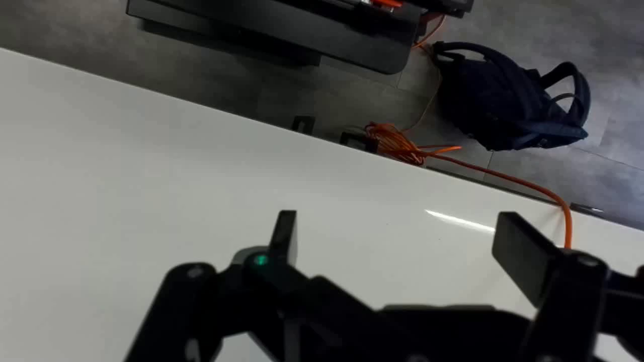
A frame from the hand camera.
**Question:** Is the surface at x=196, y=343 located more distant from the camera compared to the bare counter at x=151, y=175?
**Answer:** no

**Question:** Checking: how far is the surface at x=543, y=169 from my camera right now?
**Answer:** Estimated at 145.2 centimetres.

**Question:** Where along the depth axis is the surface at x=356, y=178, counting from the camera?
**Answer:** The camera is 45.0 centimetres from the surface at x=356, y=178.

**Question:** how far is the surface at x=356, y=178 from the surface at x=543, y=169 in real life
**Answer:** Close to 129.7 centimetres.

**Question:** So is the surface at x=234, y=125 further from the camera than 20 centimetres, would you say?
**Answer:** yes

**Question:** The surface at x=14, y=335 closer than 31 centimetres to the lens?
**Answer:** no

